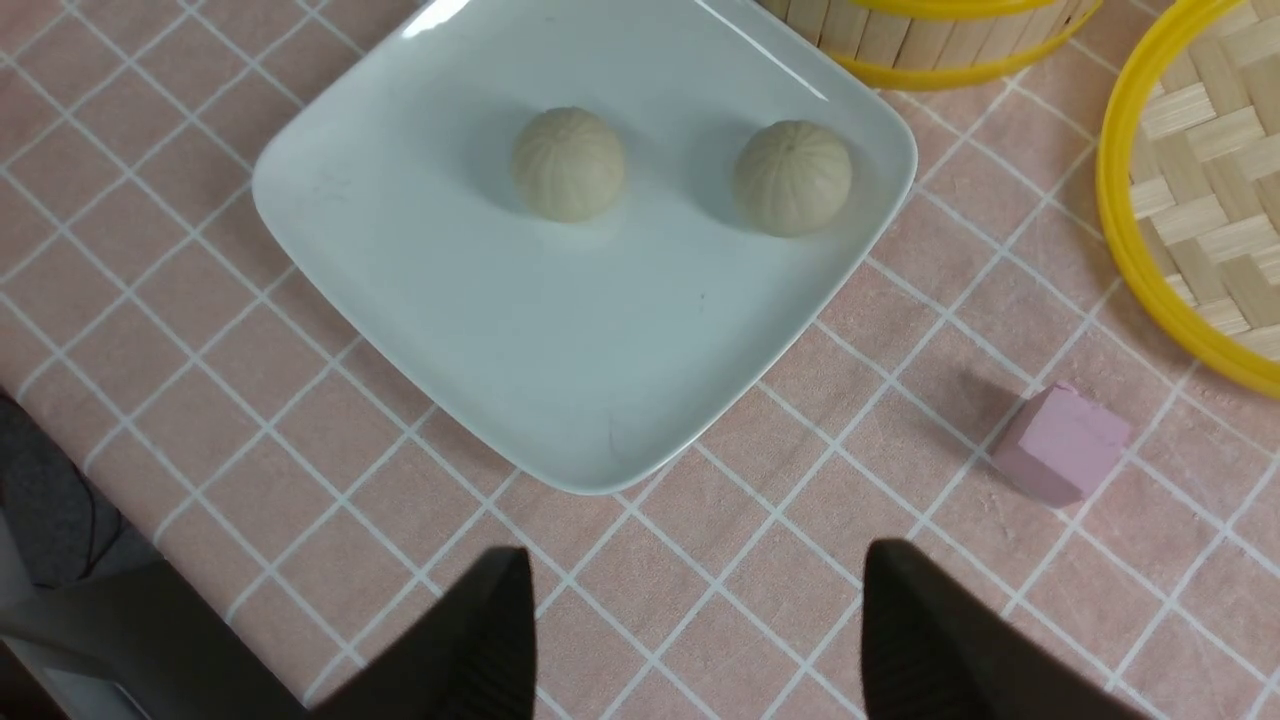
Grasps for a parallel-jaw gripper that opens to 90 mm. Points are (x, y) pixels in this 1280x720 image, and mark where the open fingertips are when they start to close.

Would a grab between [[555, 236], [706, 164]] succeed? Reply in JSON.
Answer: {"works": false, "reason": "slips"}

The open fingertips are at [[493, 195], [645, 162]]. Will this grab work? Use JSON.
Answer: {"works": true}

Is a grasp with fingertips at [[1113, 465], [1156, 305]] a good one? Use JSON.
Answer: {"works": false, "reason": "finger_hits_object"}

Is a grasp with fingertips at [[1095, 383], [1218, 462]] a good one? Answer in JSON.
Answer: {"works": false, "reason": "misses"}

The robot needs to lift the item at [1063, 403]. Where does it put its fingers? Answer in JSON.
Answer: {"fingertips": [[988, 411], [1109, 490]]}

